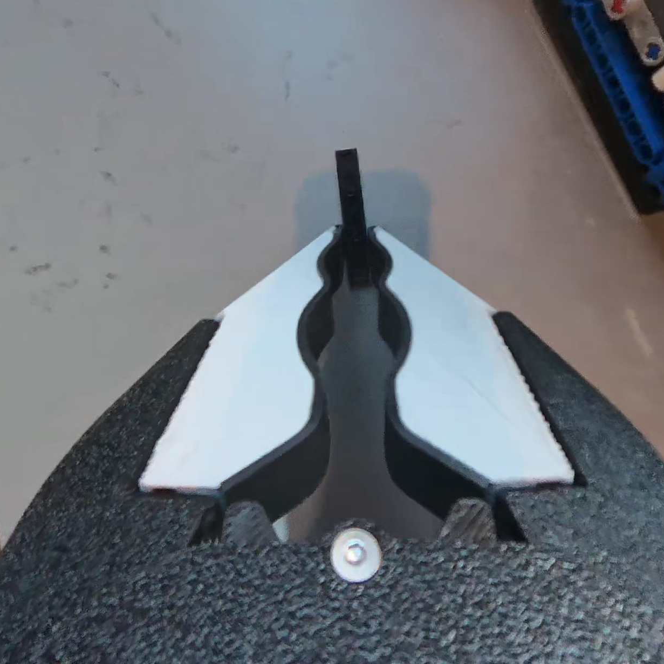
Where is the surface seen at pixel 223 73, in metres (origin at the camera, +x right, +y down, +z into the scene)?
(-0.041, -0.098, 0.154)

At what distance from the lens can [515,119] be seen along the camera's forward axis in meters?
0.142

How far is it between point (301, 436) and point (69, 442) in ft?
0.435

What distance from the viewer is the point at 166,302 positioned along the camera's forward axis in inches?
6.37

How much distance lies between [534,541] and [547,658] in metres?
0.014

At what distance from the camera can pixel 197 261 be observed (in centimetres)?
15.9

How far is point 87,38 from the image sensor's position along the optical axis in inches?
6.27

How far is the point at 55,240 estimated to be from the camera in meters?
0.166

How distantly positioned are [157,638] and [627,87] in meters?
0.168

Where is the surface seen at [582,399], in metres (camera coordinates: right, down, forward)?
(0.044, 0.011, 0.076)

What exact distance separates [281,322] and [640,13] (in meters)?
0.135

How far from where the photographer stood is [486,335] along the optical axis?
0.090 meters

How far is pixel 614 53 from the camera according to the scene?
0.392 feet

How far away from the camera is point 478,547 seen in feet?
0.181

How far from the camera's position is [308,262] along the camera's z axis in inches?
4.48

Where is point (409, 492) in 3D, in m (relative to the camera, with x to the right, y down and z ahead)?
(0.014, 0.027, 0.080)

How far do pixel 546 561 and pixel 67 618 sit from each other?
55 millimetres

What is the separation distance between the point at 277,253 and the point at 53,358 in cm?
9.0
